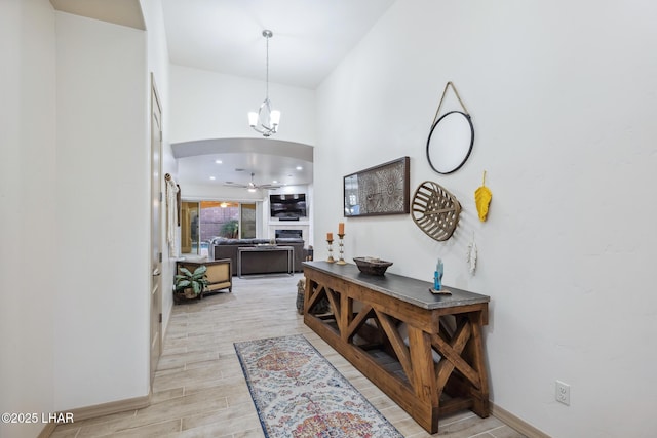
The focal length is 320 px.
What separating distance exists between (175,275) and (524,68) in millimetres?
5458

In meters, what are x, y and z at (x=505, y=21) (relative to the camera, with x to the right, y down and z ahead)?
(1.16, -1.30, 2.08)

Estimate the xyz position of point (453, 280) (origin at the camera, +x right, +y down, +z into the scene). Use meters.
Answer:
(0.95, 0.47, 2.43)

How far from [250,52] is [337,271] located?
3054 millimetres

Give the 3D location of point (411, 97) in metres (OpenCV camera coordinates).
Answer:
(0.77, -1.13, 2.97)

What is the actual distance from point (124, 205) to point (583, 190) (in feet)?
9.16

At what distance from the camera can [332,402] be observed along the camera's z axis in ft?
7.43

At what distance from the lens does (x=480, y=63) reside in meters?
2.26

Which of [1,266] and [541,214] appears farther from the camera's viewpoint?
[541,214]

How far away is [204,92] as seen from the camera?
4648 millimetres

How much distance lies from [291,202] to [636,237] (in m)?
11.2

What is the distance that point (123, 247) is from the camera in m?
2.19

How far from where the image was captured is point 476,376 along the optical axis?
2094mm

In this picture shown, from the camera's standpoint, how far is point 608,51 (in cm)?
157

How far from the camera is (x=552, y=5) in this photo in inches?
71.4

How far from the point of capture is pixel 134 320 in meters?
2.21

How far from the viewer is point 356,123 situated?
12.9 ft

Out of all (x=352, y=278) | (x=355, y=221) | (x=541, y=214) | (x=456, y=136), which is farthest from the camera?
(x=355, y=221)

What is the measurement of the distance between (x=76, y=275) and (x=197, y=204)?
37.9 ft

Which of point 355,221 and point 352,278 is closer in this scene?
point 352,278

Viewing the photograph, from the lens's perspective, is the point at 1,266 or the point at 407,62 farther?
the point at 407,62

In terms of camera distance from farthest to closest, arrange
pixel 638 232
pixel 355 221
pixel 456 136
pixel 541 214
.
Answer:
1. pixel 355 221
2. pixel 456 136
3. pixel 541 214
4. pixel 638 232

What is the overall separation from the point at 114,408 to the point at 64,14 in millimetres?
2602
